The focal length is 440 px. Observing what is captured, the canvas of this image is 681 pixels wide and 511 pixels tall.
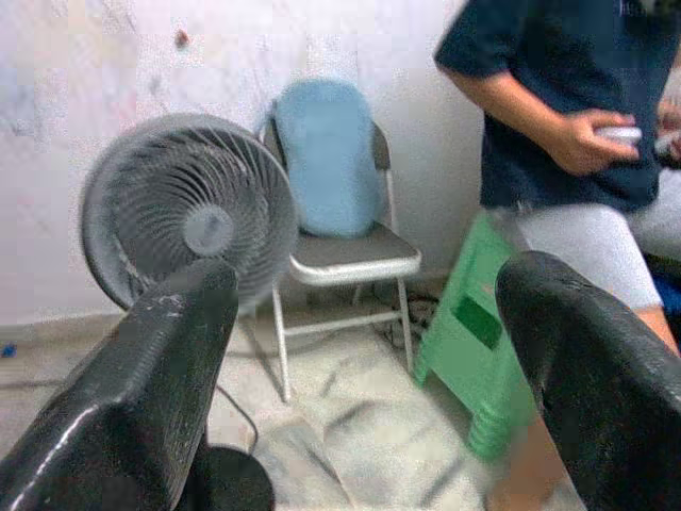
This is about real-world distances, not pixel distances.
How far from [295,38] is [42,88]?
0.621m

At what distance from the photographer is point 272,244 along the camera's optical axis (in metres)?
0.613

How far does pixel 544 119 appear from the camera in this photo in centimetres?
73.6

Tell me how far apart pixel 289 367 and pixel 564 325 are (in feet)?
3.979

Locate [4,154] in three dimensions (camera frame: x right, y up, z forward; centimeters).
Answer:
(-80.8, 24.3, 101.5)

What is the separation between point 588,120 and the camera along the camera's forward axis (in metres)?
0.697

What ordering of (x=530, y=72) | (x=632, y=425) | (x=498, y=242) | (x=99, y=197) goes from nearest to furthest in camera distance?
(x=632, y=425)
(x=99, y=197)
(x=530, y=72)
(x=498, y=242)

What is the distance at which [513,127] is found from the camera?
78.6 centimetres

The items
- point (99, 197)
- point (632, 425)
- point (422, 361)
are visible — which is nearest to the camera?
point (632, 425)

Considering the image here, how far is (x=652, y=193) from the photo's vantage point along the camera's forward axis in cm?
80.2

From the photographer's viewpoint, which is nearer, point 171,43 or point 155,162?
point 155,162

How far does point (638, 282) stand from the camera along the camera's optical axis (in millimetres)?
690

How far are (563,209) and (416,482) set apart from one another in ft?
2.184

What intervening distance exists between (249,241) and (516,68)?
22.85 inches

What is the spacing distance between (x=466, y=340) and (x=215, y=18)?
1.004m

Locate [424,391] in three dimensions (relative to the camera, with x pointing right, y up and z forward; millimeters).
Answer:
(226, -380, 1215)

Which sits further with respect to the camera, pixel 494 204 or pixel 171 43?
pixel 171 43

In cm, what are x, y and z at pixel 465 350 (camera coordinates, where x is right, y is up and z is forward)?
(29.5, -22.9, 104.6)

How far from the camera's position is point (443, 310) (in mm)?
1128

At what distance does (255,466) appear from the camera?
3.082 ft

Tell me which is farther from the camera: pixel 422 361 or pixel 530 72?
pixel 422 361

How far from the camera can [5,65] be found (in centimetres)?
94.7

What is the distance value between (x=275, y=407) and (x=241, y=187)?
0.704m
